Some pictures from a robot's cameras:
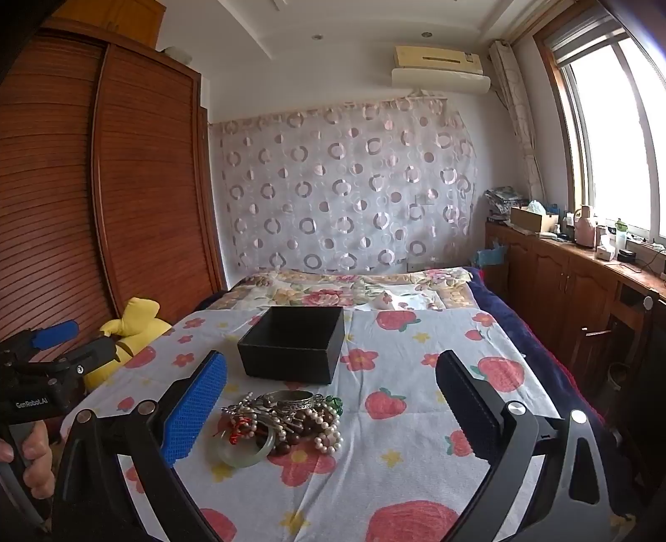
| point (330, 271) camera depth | 2334 mm |
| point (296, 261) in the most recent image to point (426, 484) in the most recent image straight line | 2249 mm |
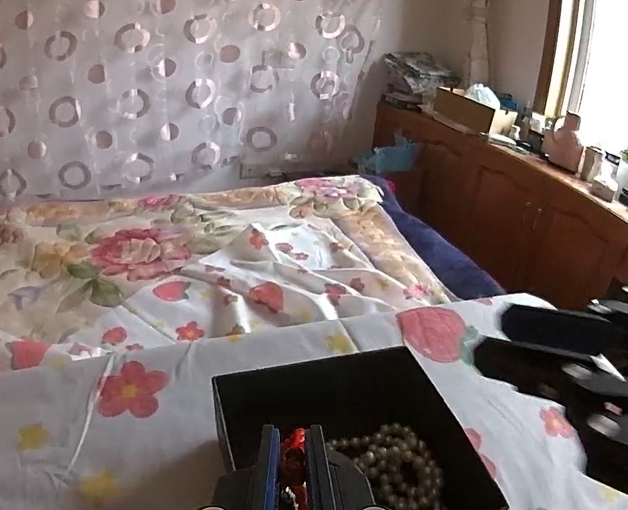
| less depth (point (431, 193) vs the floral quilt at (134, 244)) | The floral quilt at (134, 244) |
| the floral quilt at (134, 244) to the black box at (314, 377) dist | 893 mm |
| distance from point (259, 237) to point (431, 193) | 1175 mm |
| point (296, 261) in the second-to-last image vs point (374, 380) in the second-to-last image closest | Point (374, 380) in the second-to-last image |
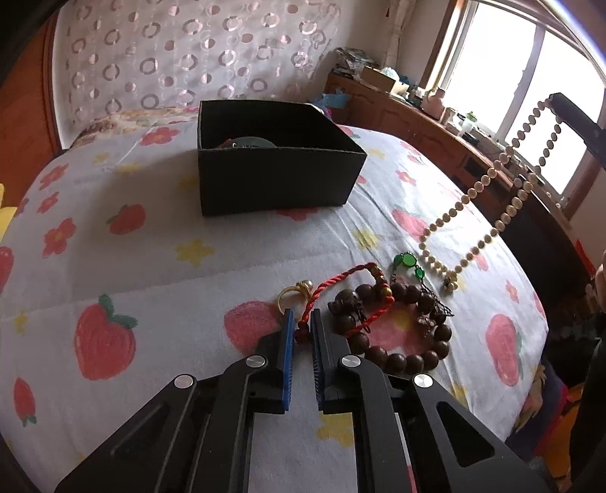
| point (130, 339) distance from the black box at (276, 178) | 143 mm |
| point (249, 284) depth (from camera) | 140 mm |
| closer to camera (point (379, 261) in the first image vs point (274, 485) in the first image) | Point (274, 485) in the first image |
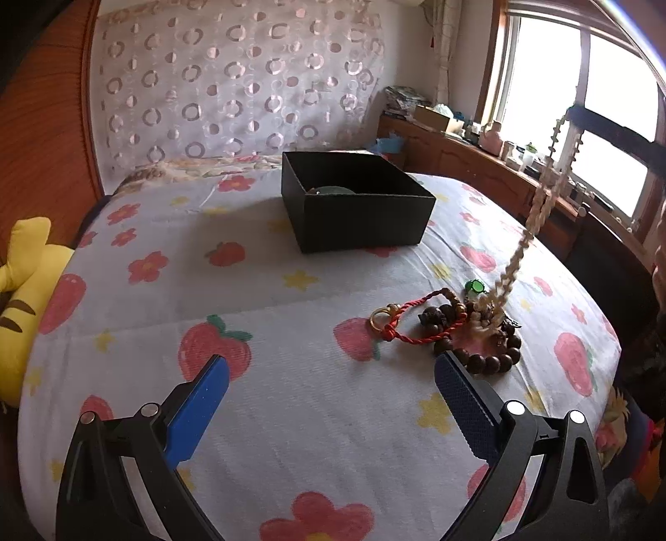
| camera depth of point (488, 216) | 364 mm |
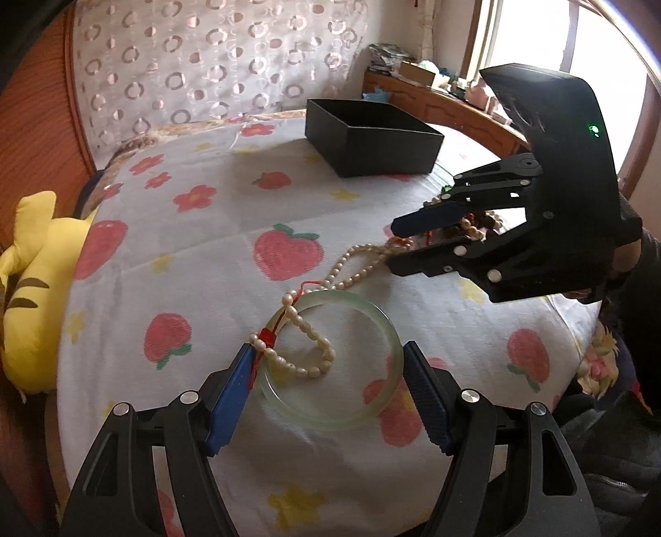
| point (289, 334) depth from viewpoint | 139 mm |
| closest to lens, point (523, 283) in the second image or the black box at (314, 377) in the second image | The black box at (314, 377) in the second image |
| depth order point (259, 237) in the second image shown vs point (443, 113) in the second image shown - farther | Point (443, 113) in the second image shown |
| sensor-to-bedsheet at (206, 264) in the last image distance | 162 mm |
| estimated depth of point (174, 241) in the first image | 1094 mm |
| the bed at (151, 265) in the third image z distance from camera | 130 mm |
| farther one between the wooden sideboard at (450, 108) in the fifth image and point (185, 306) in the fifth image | The wooden sideboard at (450, 108) in the fifth image |
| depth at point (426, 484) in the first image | 159 mm |
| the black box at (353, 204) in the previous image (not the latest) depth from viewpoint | 200 mm |
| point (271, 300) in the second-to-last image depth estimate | 181 mm |
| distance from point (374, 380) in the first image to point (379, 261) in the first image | 1986 mm |
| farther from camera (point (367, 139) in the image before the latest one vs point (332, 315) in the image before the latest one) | Point (367, 139) in the image before the latest one |
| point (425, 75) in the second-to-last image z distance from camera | 1624 mm |
